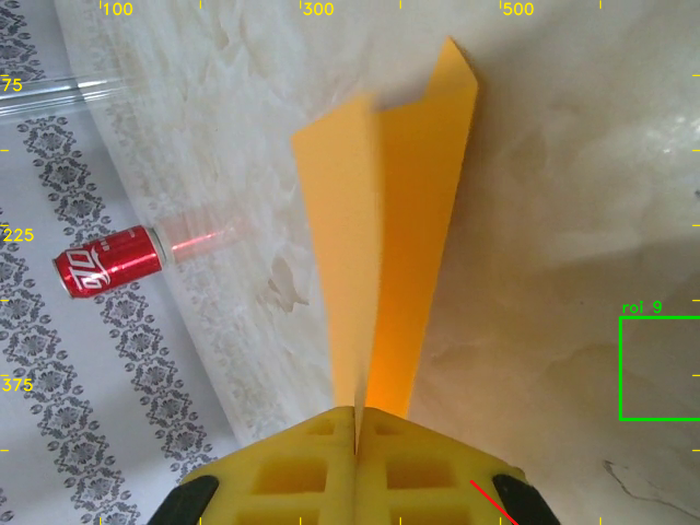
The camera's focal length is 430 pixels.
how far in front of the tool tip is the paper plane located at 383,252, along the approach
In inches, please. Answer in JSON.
{"result_in": 1.1}
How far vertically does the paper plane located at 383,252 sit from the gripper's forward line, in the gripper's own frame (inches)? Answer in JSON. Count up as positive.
{"up_in": 1.2}
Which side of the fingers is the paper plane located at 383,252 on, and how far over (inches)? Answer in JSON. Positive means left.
{"left_in": -0.3}
